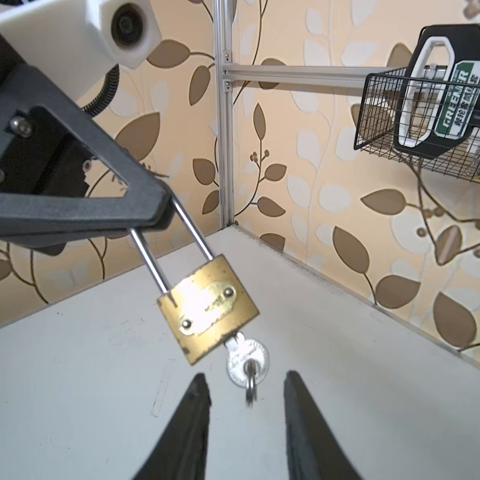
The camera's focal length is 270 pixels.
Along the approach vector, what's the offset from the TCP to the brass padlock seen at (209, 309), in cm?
around 1.4 centimetres
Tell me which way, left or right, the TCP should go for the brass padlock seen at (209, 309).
left
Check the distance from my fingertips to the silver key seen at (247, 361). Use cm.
around 0.8 centimetres
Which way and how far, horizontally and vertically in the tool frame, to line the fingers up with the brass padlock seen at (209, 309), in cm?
1.2 centimetres left and 2.1 centimetres up
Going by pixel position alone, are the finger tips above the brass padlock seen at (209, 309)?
no
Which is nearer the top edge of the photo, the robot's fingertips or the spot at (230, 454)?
the robot's fingertips
